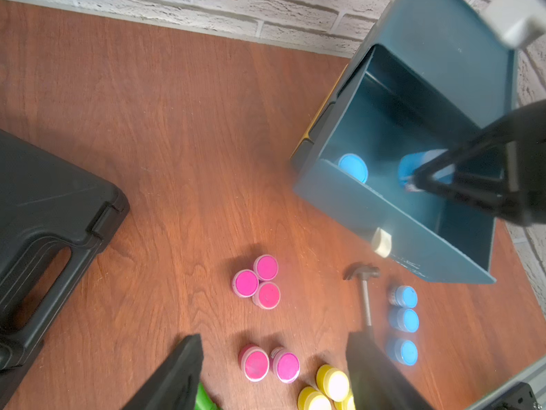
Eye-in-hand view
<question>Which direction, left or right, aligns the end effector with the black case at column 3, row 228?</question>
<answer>left</answer>
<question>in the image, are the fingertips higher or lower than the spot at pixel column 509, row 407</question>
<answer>higher</answer>
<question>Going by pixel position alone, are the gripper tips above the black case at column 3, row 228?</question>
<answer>no</answer>
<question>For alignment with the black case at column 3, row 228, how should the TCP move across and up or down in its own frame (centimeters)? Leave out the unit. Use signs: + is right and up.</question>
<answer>-25.7, -2.6</answer>
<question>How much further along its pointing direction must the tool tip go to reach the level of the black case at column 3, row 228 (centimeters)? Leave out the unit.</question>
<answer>12.4</answer>
